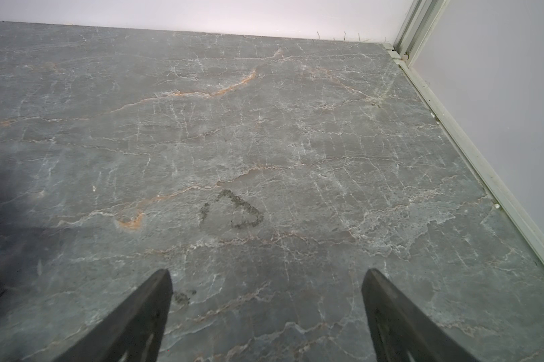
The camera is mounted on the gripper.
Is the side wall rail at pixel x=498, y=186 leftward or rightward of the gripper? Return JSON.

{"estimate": "right"}

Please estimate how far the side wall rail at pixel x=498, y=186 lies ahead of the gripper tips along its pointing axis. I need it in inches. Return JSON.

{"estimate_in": 5}

